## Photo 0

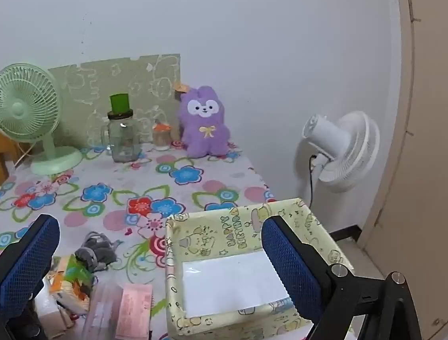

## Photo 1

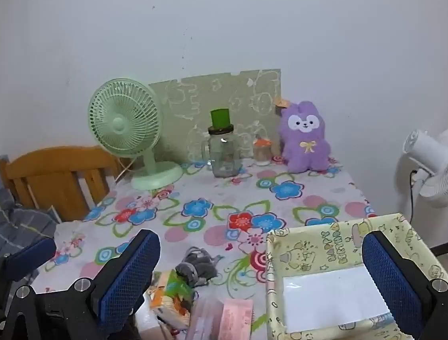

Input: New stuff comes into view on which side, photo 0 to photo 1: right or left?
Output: Left
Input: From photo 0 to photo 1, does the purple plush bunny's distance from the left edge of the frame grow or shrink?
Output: Grow
